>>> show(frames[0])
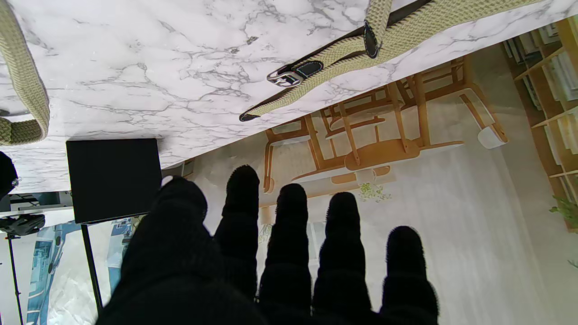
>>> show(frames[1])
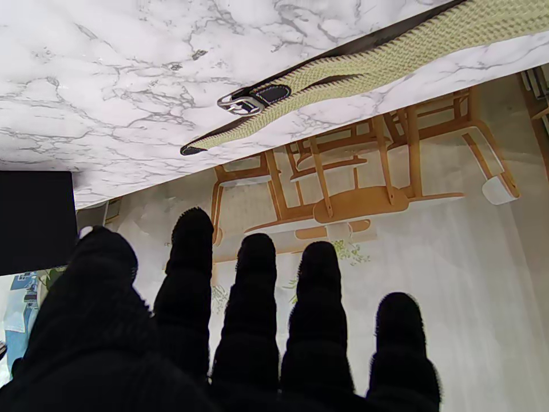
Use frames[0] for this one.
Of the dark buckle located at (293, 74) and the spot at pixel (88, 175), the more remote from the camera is the spot at pixel (88, 175).
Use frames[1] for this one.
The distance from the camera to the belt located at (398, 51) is 27.3 cm.
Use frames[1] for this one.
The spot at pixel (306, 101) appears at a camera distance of 36.0 cm.
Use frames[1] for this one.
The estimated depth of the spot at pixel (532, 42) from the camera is 33.4 cm.
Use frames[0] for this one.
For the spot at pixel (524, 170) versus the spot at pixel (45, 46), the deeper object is the spot at pixel (524, 170).
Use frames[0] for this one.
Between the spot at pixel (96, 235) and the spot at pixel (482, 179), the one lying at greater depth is the spot at pixel (96, 235).
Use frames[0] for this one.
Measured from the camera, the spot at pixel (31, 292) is 242.5 cm away.
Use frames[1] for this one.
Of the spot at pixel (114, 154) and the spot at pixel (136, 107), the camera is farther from the spot at pixel (114, 154).
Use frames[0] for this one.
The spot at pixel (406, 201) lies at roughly 58.9 cm from the camera.
